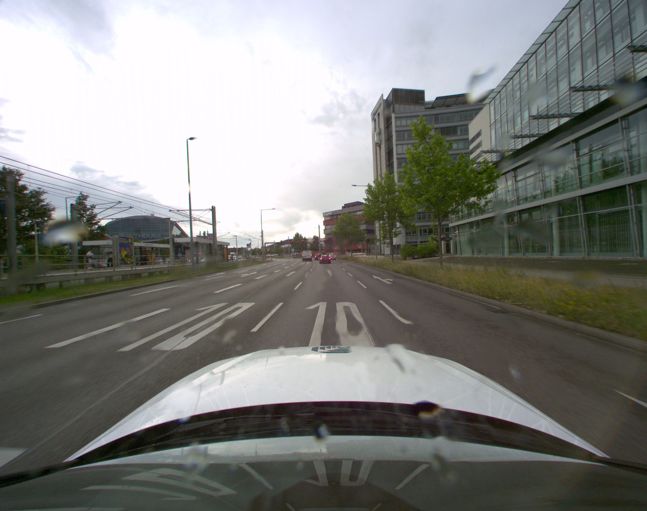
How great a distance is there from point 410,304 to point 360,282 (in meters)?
6.23

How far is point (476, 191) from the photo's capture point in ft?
39.6

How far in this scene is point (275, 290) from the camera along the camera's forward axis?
1094 centimetres

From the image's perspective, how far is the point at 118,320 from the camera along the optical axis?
6057 mm

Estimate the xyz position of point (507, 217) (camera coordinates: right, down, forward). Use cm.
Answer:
(1712, -343, 2316)

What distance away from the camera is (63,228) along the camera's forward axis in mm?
36891

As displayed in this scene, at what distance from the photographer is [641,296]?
519 cm

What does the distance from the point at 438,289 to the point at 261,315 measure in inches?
299

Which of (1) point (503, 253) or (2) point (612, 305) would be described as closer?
(2) point (612, 305)

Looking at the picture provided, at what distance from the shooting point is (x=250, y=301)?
8.29 m

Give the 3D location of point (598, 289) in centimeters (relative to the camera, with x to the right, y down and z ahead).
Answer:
(696, 89, 623)

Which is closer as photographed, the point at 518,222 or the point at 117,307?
the point at 117,307

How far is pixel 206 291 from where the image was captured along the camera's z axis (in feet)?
35.6

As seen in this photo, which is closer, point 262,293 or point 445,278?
point 262,293

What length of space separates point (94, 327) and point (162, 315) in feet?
4.44

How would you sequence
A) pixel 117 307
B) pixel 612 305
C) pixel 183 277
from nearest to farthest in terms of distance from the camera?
pixel 612 305, pixel 117 307, pixel 183 277

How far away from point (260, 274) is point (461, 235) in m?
26.2

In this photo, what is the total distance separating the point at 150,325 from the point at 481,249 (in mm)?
31639

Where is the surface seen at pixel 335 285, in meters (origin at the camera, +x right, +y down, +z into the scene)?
(0.37, 1.58, 12.29)

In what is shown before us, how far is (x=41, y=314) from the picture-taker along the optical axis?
7024mm

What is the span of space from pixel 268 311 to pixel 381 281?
8561 mm

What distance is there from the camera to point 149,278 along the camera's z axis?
1648cm

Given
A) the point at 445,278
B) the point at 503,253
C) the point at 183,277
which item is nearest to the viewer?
the point at 445,278
